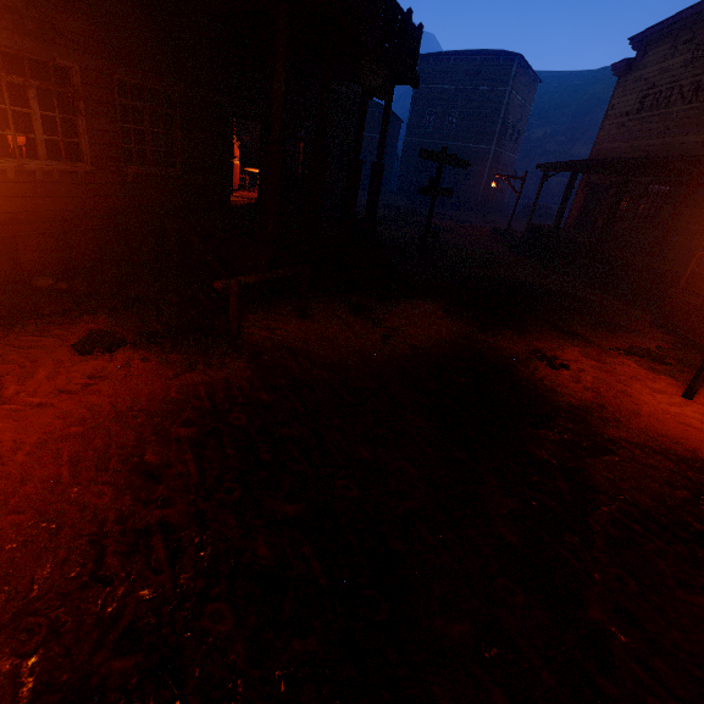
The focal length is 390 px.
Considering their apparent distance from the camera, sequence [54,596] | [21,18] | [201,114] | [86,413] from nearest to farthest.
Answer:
[54,596], [86,413], [21,18], [201,114]

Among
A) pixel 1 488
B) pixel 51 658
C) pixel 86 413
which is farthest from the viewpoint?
pixel 86 413

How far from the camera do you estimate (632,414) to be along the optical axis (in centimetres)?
551

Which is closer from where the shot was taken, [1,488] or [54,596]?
[54,596]

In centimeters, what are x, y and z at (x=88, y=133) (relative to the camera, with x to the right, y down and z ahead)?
(-443, -367, 635)

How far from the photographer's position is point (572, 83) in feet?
206

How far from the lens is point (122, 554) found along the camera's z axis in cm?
263

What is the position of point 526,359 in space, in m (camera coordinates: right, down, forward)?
(2.94, 0.11, 6.70)

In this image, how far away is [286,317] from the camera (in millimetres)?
6731

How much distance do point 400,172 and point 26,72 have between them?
34.1m

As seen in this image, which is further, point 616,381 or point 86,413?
point 616,381

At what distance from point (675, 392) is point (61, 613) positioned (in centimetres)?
798

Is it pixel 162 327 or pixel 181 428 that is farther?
pixel 162 327

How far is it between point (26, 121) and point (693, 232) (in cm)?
2214

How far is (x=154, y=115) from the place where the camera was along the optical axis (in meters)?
18.7

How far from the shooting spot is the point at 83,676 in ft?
6.68

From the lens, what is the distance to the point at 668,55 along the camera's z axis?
14.8 metres

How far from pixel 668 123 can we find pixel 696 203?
3.99m

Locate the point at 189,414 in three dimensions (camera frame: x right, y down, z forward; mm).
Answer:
(-1698, 641, 4030)

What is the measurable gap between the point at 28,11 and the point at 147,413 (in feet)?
19.5

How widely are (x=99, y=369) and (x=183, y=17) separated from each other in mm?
7137

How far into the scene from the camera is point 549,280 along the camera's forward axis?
12.9m

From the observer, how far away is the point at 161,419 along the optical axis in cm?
391
